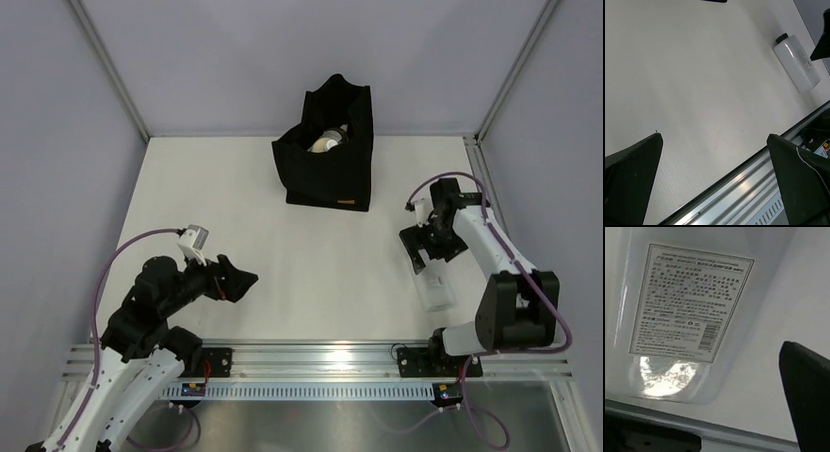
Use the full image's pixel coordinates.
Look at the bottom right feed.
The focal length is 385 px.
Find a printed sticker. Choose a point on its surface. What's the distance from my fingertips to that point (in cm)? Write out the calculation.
Where the fingertips would meet: pixel (669, 348), depth ~ 14.9 cm
Printed sticker: pixel (695, 299), depth ~ 18.5 cm
Forward = object depth - fingertip depth = 18.5 - 14.9 = 3.6 cm
Right of the fingertips ~ 1.2 cm
Down from the fingertips ~ -1.9 cm
Distance = sqrt(forward**2 + right**2 + down**2) = sqrt(3.6**2 + 1.2**2 + (-1.9)**2) = 4.2 cm
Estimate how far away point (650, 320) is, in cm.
19.5
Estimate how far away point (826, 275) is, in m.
0.23
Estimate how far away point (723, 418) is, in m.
0.34
